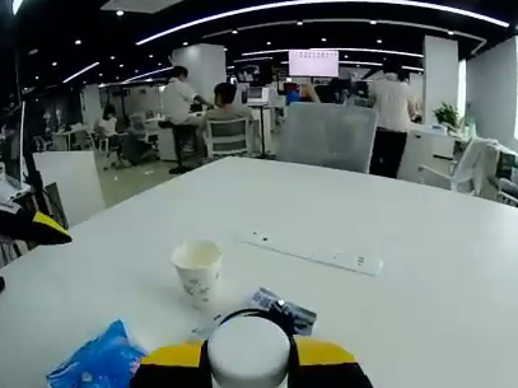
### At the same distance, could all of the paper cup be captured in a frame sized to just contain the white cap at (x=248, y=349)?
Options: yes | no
no

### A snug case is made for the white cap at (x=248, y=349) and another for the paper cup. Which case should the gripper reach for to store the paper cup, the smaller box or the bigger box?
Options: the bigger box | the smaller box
the bigger box

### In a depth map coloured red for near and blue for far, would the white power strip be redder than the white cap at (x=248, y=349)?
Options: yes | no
no

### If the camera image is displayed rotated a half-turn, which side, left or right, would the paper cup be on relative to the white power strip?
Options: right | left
right

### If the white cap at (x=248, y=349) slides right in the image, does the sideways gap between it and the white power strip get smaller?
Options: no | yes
yes

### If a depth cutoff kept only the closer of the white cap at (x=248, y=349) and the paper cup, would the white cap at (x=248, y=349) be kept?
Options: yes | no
yes

